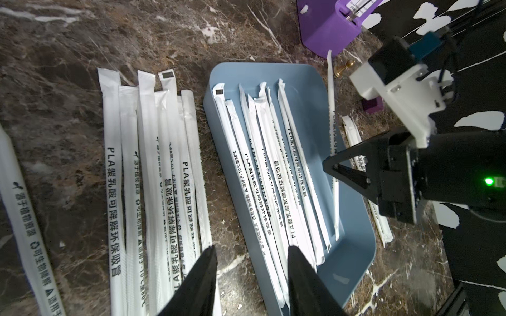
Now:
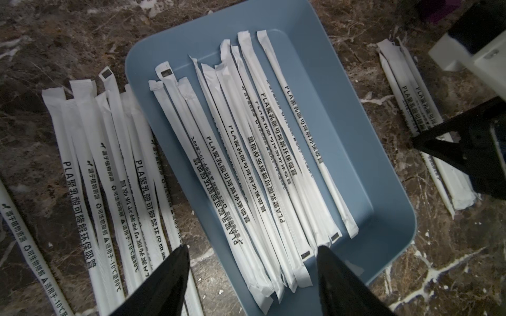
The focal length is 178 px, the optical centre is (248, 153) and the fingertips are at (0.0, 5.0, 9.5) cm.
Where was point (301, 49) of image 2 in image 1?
[308, 105]
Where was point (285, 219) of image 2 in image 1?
[296, 235]
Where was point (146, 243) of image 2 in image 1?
[183, 249]
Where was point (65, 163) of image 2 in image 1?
[109, 149]
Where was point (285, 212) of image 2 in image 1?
[296, 228]
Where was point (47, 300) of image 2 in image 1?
out of view
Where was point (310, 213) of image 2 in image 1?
[312, 232]
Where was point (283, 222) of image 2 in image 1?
[294, 238]
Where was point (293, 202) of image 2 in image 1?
[302, 221]
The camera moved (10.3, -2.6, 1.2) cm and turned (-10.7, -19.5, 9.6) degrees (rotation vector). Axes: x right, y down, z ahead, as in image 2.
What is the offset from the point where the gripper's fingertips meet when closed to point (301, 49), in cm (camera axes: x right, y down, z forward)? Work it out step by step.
In image 1: (308, 105)
Lens distortion: small
Without the rotation = (308, 105) rotated by (10.7, 19.5, -9.6) degrees = (381, 34)
Shift in x = 381 - 301 = 80 px
Pixels from centre = 381 - 248 = 133 px
Depth = (focal length * move right - pixels from centre * move ahead) / shift = (178 * 10.3 - 133 * 1.2) / 80 = (1833.4 - 159.6) / 80 = 1673.8 / 80 = 20.9 cm
Right of the camera ≈ 6.3 cm
Down from the camera ≈ -11.5 cm
From the fingertips = (right, down, depth) - fingertips = (6.3, -11.5, 20.9) - (0.0, 5.0, 9.5) = (6.3, -16.5, 11.4) cm
Between the fingers? no
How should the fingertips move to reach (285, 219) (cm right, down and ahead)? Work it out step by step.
In image 1: (296, 235)
Lens distortion: small
Without the rotation = (296, 235) rotated by (10.7, 19.5, -9.6) degrees = (377, 193)
Shift in x = 377 - 285 = 92 px
Pixels from centre = 377 - 248 = 129 px
Depth = (focal length * move right - pixels from centre * move ahead) / shift = (178 * 10.3 - 129 * 1.2) / 92 = (1833.4 - 154.8) / 92 = 1678.6 / 92 = 18.2 cm
Right of the camera ≈ 3.9 cm
Down from the camera ≈ 6.4 cm
From the fingertips = (right, down, depth) - fingertips = (3.9, 6.4, 18.2) - (0.0, 5.0, 9.5) = (3.9, 1.4, 8.7) cm
Between the fingers? no
